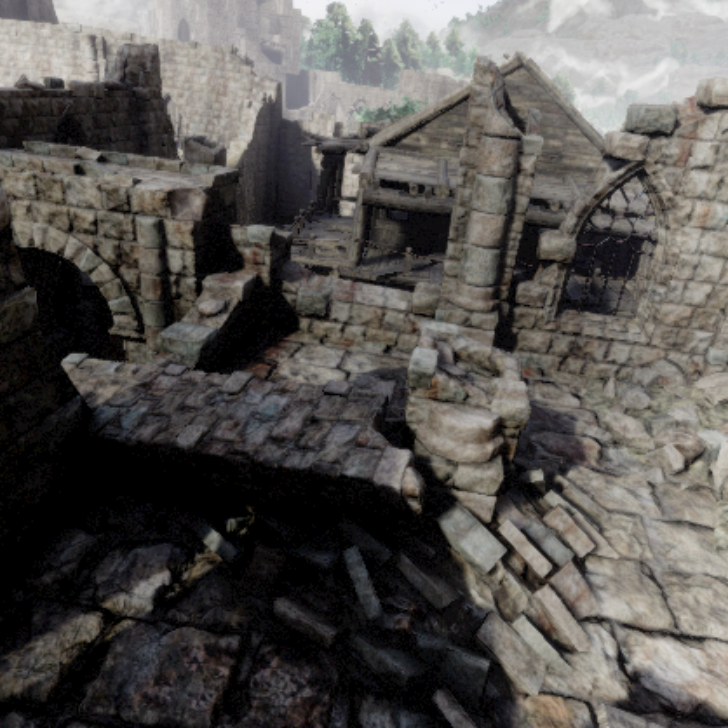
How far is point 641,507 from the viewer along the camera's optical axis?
740cm

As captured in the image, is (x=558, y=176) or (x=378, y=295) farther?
(x=558, y=176)

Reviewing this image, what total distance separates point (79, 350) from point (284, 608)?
12.0 metres

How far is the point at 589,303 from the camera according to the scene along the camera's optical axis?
16.5 meters

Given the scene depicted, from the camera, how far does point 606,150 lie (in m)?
9.62

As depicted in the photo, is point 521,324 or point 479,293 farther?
point 521,324

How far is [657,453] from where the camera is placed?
27.0ft

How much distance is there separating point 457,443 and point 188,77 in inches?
1312

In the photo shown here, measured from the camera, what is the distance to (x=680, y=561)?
21.4ft

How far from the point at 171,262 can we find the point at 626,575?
8977 mm

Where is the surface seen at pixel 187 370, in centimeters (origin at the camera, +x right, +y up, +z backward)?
(-225, -8, -741)

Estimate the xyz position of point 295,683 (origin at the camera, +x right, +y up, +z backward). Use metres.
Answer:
(-0.58, -2.77, -4.89)

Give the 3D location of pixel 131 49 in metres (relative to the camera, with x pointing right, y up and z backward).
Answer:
(-7.48, 10.24, -18.86)

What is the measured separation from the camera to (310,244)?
54.5ft

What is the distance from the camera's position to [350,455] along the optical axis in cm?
569

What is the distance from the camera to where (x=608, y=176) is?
31.9 ft

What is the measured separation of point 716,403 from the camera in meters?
9.07

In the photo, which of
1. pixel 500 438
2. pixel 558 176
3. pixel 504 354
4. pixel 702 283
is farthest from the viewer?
pixel 558 176

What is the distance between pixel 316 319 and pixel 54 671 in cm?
784

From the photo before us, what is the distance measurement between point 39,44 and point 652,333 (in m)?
36.8

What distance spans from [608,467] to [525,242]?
11615mm

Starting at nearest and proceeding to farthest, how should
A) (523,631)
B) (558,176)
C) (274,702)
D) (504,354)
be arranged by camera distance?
(274,702)
(523,631)
(504,354)
(558,176)
